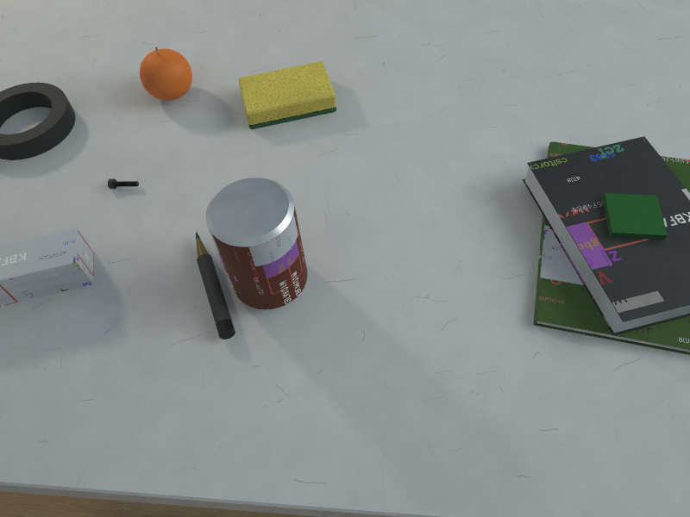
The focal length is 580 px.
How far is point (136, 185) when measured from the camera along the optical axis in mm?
642

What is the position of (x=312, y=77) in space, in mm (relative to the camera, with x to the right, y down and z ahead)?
(-39, -219, 700)

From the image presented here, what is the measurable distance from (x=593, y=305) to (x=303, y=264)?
266mm

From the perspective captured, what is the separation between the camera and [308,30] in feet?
2.625

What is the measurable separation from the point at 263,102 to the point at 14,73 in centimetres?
37.2

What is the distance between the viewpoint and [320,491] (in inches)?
17.75

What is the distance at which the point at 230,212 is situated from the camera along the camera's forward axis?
0.475m

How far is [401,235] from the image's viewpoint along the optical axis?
0.589m

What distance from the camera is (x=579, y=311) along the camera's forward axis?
518 millimetres

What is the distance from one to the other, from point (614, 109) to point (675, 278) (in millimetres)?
261

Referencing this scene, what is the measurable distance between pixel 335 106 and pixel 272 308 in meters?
0.281

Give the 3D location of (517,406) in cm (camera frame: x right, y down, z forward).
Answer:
(14.4, 12.3, 48.1)

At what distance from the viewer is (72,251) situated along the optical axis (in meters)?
0.550

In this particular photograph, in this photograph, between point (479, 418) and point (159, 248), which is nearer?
point (479, 418)

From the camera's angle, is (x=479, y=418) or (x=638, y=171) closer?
(x=479, y=418)

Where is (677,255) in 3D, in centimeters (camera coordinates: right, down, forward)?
(29.7, -0.3, 51.6)

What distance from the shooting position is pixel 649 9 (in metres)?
0.786

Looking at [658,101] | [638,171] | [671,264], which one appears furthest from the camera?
[658,101]

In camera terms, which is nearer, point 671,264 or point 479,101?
point 671,264

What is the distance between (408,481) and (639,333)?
23.9 centimetres

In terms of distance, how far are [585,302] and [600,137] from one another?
23.1 cm

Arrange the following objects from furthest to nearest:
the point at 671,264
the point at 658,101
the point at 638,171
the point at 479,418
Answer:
the point at 658,101 > the point at 638,171 > the point at 671,264 > the point at 479,418

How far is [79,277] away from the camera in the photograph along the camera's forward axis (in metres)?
0.561
